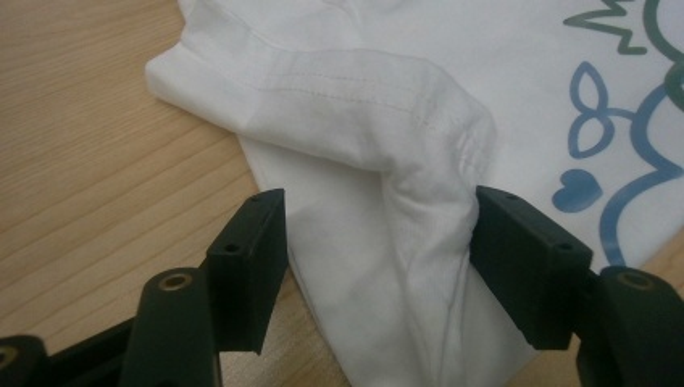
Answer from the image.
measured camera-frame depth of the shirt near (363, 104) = 0.102 metres
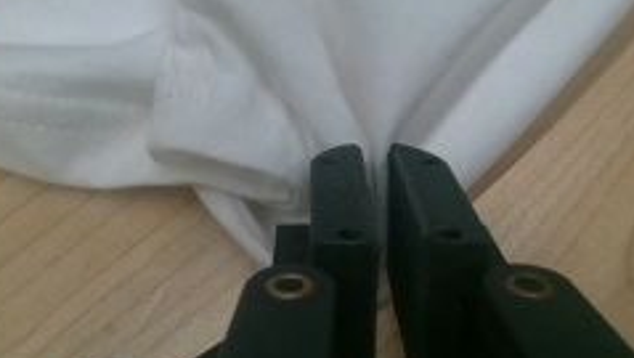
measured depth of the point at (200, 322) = 0.114 metres
